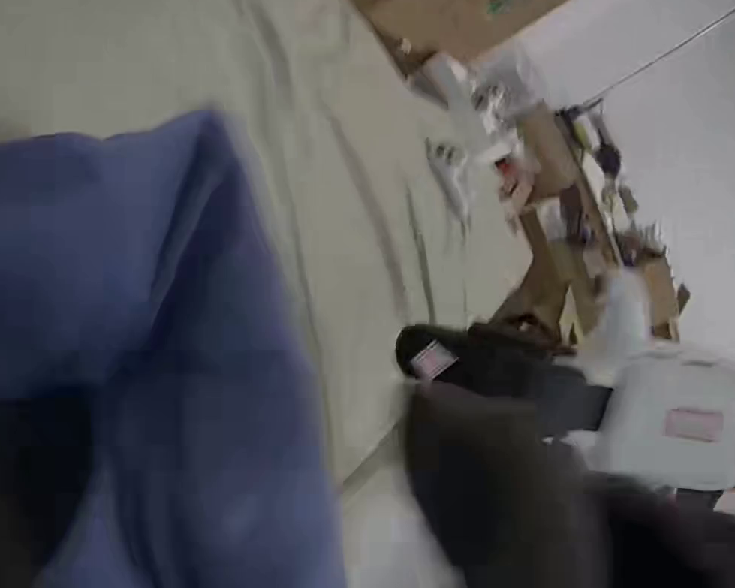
[INFO] depth order the spot at pixel x=570, y=153 vs the spot at pixel x=364, y=309 - farther: The spot at pixel x=570, y=153.
[INFO] depth order the spot at pixel x=197, y=19 vs the spot at pixel x=567, y=82 - farther: The spot at pixel x=567, y=82.
[INFO] depth order the spot at pixel x=441, y=7 vs the spot at pixel x=597, y=91 - farther: The spot at pixel x=597, y=91.
[INFO] the spot at pixel x=492, y=22 depth from viewpoint: 915 mm.
[INFO] d(the spot at pixel x=364, y=309, the spot at pixel x=570, y=153): 1652 mm.
